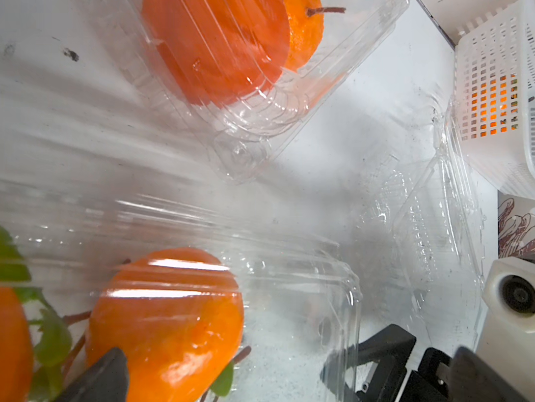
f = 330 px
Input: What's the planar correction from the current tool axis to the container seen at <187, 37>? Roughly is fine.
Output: Left 2 inches, up 3 inches.
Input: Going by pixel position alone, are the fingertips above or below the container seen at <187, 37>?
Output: Below.
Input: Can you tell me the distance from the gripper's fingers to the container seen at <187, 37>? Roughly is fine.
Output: ~5 inches.
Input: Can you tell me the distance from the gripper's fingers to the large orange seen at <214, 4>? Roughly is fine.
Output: ~5 inches.
